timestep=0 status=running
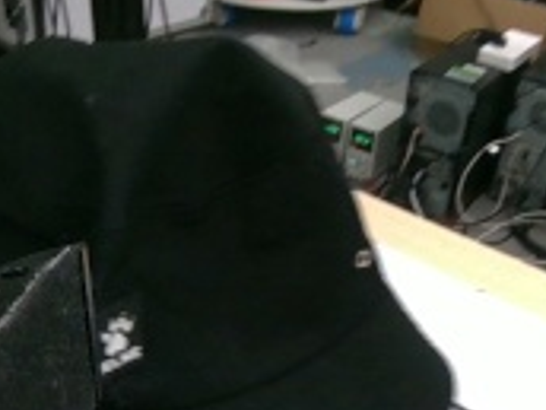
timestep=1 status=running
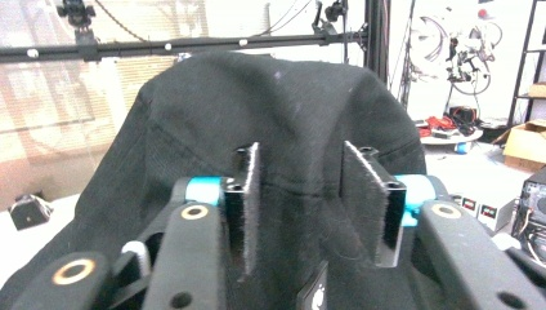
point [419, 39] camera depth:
251 cm
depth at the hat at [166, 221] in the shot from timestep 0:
28 cm
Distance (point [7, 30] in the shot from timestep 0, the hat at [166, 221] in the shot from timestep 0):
208 cm
